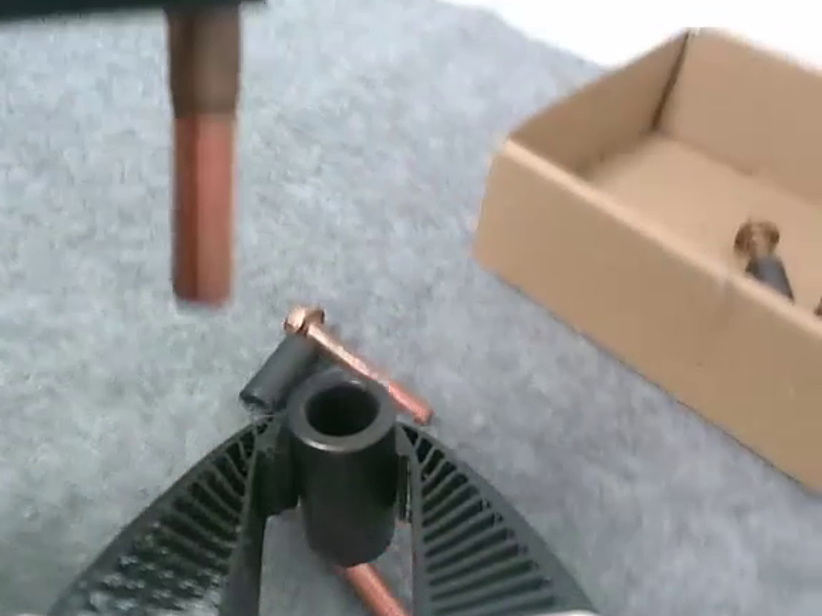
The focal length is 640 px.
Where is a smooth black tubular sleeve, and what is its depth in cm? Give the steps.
Pixel: (288, 365)
Edge pixels: (254, 408), (310, 338)
Span in pixels = √((310 - 254)² + (408 - 338)²) = 90 px
True span ≈ 3.7 cm
Distance from the camera = focal length × true span / span in pixels = 640 × 3.7 / 90 = 26.3 cm
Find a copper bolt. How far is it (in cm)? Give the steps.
Pixel: (304, 320)
Edge pixels: (290, 311), (431, 408)
Span in pixels = √((431 - 290)² + (408 - 311)²) = 171 px
True span ≈ 7.3 cm
Distance from the camera = focal length × true span / span in pixels = 640 × 7.3 / 171 = 27.3 cm
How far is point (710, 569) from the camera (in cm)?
23.3
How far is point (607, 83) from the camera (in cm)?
33.4
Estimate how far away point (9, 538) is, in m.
0.223
